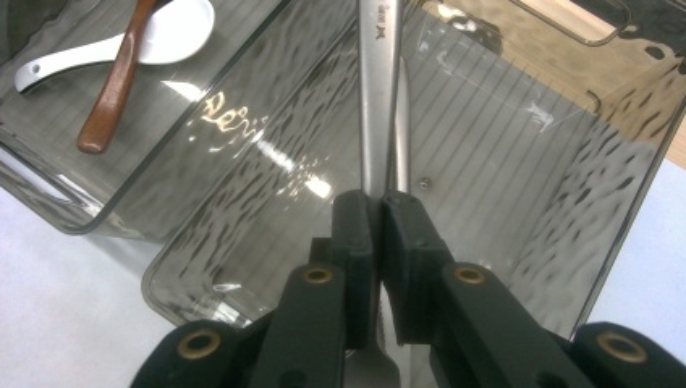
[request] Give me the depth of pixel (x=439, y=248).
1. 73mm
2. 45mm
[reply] 1
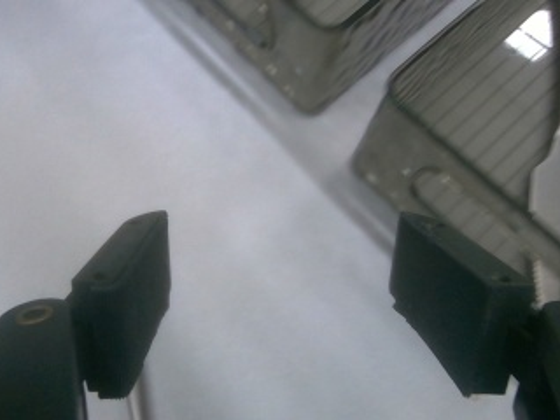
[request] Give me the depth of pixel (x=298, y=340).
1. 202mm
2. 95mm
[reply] 1
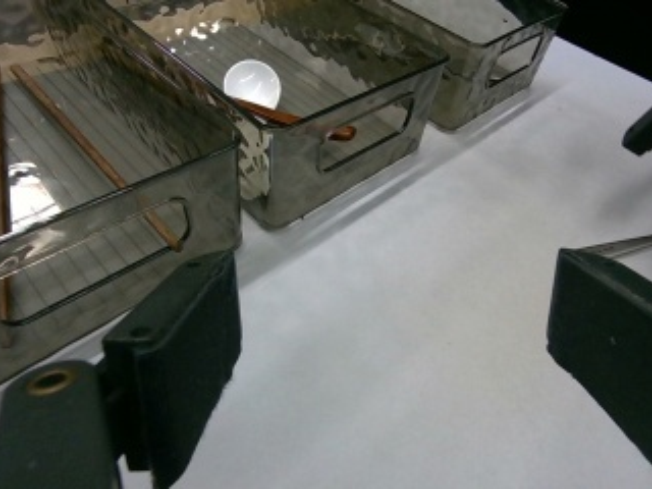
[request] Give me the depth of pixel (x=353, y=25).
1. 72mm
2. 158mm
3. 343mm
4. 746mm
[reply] 3
